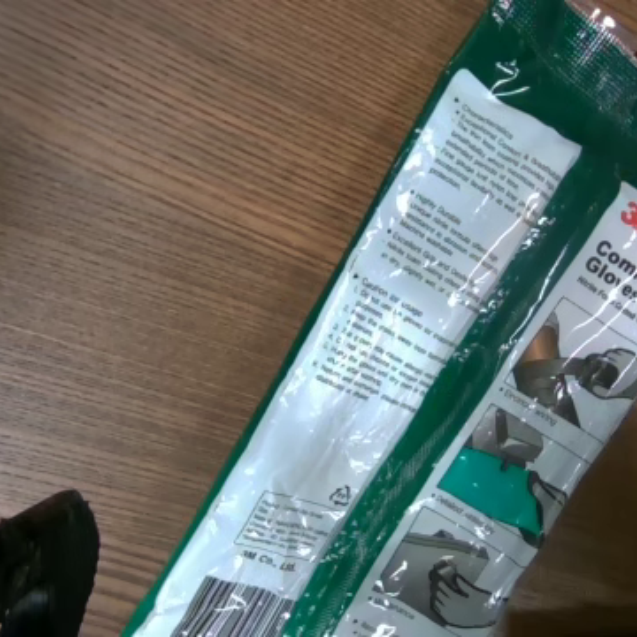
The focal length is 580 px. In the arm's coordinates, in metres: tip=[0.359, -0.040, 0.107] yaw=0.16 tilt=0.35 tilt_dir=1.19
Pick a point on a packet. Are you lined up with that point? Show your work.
Packet: at (554, 229)
Spot straight below the gripper: (336, 371)
Error right in the picture: about 0.078 m
Error up in the picture: about 0.048 m
Picture right, in the arm's axes = (cos(yaw), sin(yaw)) = (cos(0.16), sin(0.16)) = (0.987, 0.159)
Picture up, in the arm's axes = (-sin(yaw), cos(yaw)) = (-0.159, 0.987)
Move = error right * picture right + error up * picture up = 0.078 * (0.987, 0.159) + 0.048 * (-0.159, 0.987) = (0.069, 0.060) m
Target = tip + move = (0.359, -0.040) + (0.069, 0.060) = (0.428, 0.020) m
Distance to move = sqrt(0.069^2 + 0.060^2) = 0.091 m
Lined up (within 0.02 m)? 0.091 >= 0.02, so no
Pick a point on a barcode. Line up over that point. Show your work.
Barcode: at (236, 609)
Spot straight below the gripper: (336, 371)
Error right in the picture: about -0.036 m
Error up in the picture: about -0.087 m
Picture right, in the arm's axes = (cos(yaw), sin(yaw)) = (cos(0.16), sin(0.16)) = (0.987, 0.159)
Picture up, in the arm's axes = (-sin(yaw), cos(yaw)) = (-0.159, 0.987)
Move = error right * picture right + error up * picture up = -0.036 * (0.987, 0.159) + (-0.087) * (-0.159, 0.987) = (-0.022, -0.092) m
Target = tip + move = (0.359, -0.040) + (-0.022, -0.092) = (0.337, -0.132) m
Distance to move = sqrt((-0.022)^2 + (-0.092)^2) = 0.095 m
Already lined up (within 0.02 m)? 0.095 >= 0.02, so no
